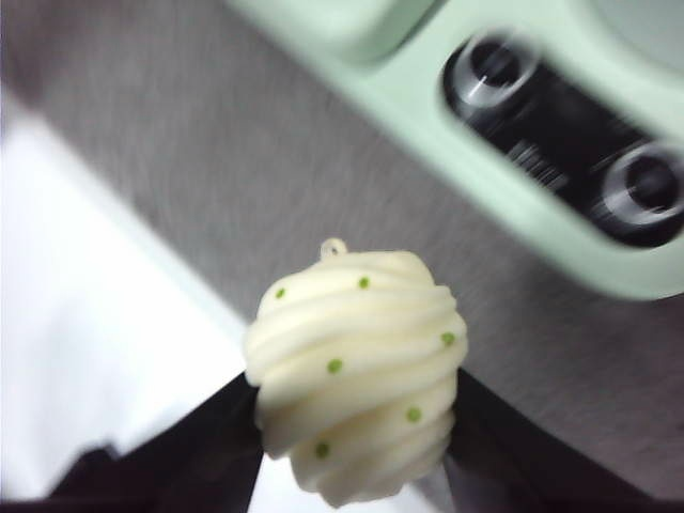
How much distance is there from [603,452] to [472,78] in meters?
0.21

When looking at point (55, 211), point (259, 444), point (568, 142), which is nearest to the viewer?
point (259, 444)

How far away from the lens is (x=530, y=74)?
0.714 feet

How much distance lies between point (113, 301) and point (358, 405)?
0.30 metres

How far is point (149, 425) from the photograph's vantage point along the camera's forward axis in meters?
0.32

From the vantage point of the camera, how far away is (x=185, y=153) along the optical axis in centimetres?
33.8

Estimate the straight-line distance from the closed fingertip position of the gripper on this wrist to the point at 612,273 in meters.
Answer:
0.15

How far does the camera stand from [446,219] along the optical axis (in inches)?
11.56

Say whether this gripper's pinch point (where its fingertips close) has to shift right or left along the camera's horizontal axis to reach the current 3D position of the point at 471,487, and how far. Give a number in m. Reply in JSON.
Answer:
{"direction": "right", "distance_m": 0.022}

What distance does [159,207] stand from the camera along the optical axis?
1.108 ft

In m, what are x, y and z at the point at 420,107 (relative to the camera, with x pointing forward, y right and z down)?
(0.246, 0.036, -0.075)

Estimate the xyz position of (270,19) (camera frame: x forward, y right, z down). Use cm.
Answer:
(25.5, -4.2, -12.4)

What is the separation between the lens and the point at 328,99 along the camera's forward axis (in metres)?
0.32

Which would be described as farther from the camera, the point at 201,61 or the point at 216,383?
the point at 201,61

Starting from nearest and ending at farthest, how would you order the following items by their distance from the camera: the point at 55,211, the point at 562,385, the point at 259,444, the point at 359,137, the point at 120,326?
the point at 259,444, the point at 562,385, the point at 359,137, the point at 120,326, the point at 55,211

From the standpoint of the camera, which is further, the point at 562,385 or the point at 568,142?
the point at 562,385

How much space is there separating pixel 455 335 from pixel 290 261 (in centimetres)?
22.3

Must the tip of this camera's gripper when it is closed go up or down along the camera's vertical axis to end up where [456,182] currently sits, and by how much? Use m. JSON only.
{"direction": "up", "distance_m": 0.067}

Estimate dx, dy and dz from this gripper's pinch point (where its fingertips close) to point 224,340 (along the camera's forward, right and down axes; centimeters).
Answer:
(19.4, -8.3, 2.7)

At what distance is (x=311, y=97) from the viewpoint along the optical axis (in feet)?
1.05

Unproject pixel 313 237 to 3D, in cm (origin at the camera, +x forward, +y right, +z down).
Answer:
(31.1, -2.4, -1.1)

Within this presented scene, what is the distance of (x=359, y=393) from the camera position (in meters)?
0.09

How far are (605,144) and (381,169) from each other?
0.13 meters

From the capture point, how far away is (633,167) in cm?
20.3

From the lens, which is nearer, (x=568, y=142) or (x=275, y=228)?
(x=568, y=142)

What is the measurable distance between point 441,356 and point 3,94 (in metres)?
0.43

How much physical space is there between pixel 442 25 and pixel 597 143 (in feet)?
0.32
